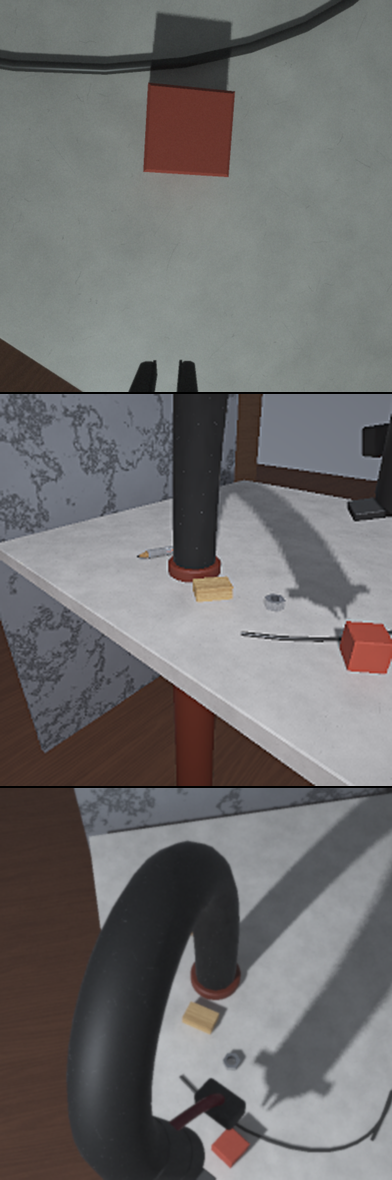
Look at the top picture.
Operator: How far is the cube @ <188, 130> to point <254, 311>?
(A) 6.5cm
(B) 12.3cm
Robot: (B)
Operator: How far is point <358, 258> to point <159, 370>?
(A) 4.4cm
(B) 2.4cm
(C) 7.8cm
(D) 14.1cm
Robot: (D)
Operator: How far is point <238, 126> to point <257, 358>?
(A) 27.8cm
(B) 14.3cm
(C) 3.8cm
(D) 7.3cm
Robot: (B)
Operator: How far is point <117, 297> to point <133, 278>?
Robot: 1.4cm
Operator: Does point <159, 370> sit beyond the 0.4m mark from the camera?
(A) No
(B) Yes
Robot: (A)
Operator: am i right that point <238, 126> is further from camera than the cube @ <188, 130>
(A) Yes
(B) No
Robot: (A)
